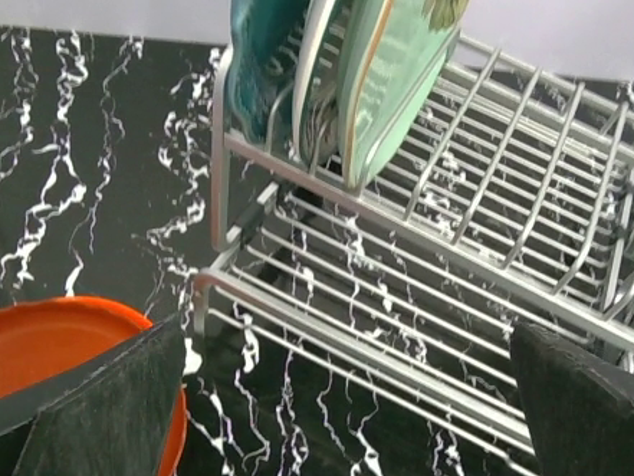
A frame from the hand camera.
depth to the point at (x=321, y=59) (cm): 23.4
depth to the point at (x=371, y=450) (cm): 42.3
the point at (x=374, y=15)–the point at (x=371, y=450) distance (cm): 32.5
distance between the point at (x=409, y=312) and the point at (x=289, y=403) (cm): 14.0
